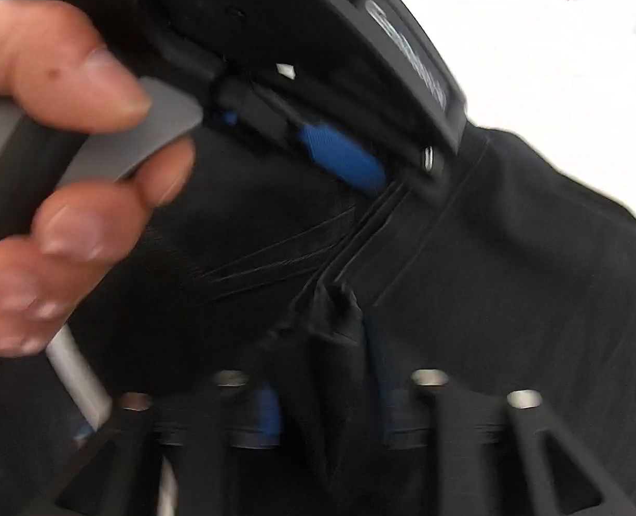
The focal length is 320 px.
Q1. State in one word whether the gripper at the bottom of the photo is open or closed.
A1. Open

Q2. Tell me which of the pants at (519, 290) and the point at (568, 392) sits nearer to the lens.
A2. the point at (568, 392)

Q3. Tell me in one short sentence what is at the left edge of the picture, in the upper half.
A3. It is a person's hand gripping a grey and black handle.

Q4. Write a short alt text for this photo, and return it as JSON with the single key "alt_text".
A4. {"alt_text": "A blurry close-up of dark fabric with stitched seams, with a hand holding a grey and black device at the upper left and black gripper fingers along the bottom."}

